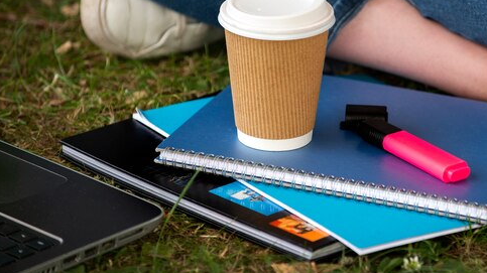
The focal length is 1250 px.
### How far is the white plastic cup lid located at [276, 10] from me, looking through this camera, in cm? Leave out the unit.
96.2

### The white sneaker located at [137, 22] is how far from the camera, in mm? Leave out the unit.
1252

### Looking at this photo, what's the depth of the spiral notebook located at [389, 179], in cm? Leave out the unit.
97.5

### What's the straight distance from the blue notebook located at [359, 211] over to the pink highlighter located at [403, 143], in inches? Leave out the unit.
3.0

